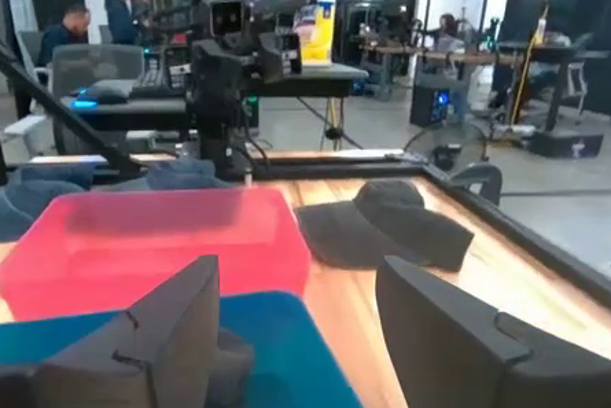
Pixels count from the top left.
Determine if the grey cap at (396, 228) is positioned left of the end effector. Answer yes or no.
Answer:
no
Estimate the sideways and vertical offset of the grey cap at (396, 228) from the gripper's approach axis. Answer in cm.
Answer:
right: 14.2 centimetres, down: 15.2 centimetres
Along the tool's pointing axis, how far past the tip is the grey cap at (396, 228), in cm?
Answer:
36.0 centimetres
